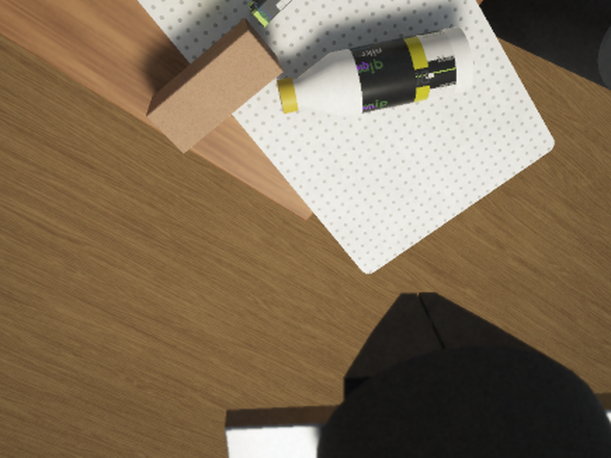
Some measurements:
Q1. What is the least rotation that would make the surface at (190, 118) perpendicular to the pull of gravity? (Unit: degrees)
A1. 0 degrees

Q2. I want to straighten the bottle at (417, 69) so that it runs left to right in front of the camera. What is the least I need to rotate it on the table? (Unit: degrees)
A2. 10 degrees

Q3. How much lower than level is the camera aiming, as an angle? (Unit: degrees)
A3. 61 degrees

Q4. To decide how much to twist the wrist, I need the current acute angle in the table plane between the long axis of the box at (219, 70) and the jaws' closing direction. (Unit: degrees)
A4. 37 degrees

